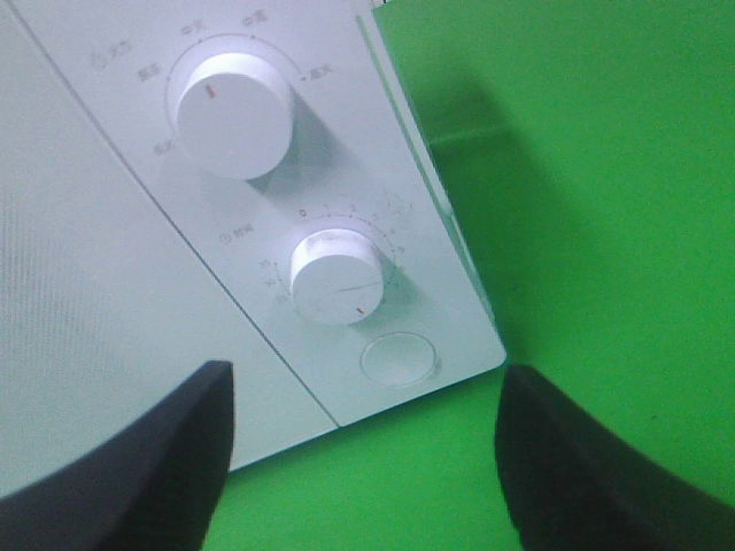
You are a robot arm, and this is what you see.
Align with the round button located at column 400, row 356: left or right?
Right.
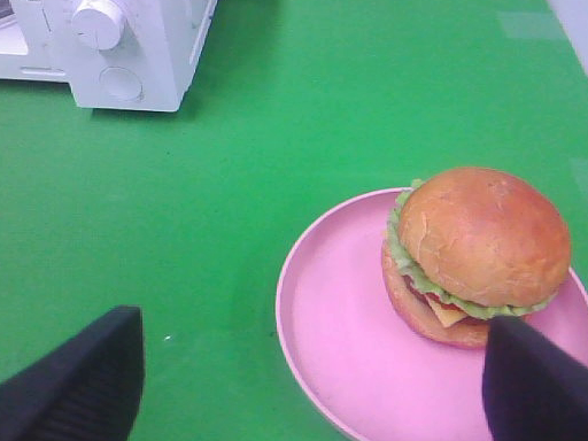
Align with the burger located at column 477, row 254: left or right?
Right.
